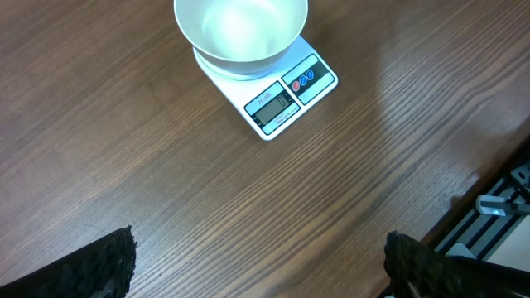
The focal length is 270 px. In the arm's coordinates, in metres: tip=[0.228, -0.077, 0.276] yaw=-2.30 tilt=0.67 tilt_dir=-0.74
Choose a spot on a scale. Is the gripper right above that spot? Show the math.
Scale: at (273, 95)
Where the gripper would land: (262, 218)
Gap right in the picture ≈ 0.014 m
Gap up in the picture ≈ 0.176 m
Picture right, in the arm's axes = (cos(yaw), sin(yaw)) = (cos(-2.30), sin(-2.30)) = (-0.666, -0.746)
Picture up, in the arm's axes = (-sin(yaw), cos(yaw)) = (0.746, -0.666)
Move = gap right × picture right + gap up × picture up = 0.014 × (-0.666, -0.746) + 0.176 × (0.746, -0.666) = (0.122, -0.128) m
New position = tip + move = (0.228, -0.077) + (0.122, -0.128) = (0.350, -0.205) m
Length of the move = √(0.122² + (-0.128)²) = 0.177 m
Lined up (within 0.02 m)? 0.177 ≥ 0.02, so no
